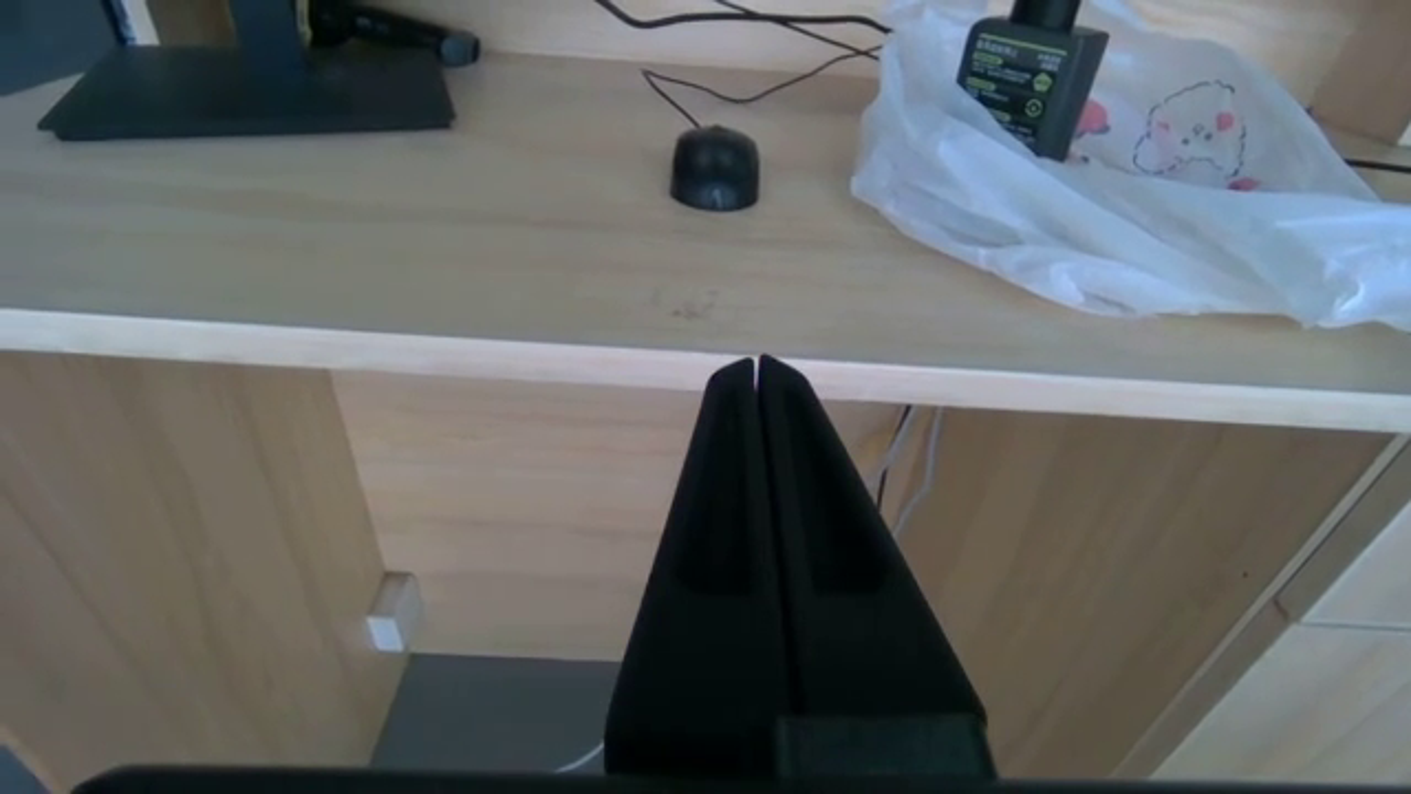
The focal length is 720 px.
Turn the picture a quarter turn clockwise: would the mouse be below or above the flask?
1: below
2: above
2
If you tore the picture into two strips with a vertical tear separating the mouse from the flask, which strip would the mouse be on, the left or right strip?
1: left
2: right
1
